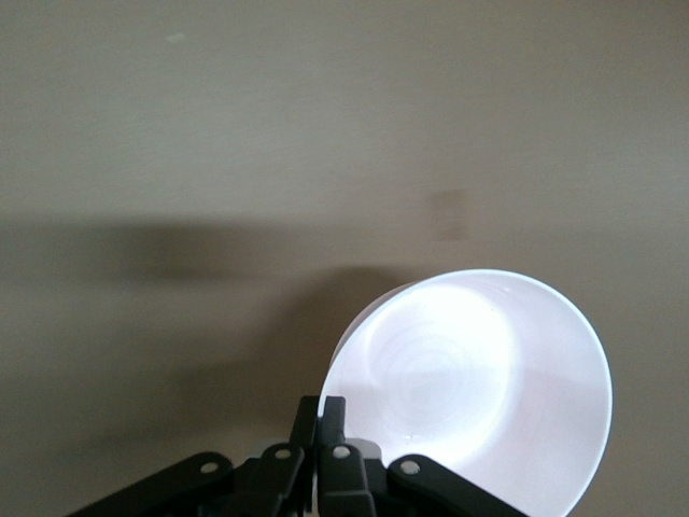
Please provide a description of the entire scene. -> A black mechanical gripper extends from the bottom of the view and is positioned at a white, round, open container whose interior is brightly lit. Behind them is a plain beige or greyish surface with blurred dark shadows on the left.
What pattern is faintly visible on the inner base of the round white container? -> Faint concentric rings
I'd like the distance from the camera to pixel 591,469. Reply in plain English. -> Looking through the camera, pixel 591,469 is about 16.3 centimeters away.
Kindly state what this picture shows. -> The picture shows a black gripper at the rim of a white, bowl-like container in front of a plain beige surface.
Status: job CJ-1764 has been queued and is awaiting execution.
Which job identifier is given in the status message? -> The job identifier is CJ-1764.
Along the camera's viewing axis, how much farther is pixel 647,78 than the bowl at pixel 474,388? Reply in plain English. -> Taking the bowl at pixel 474,388 as the reference, pixel 647,78 is farther away by 5.4 centimeters.
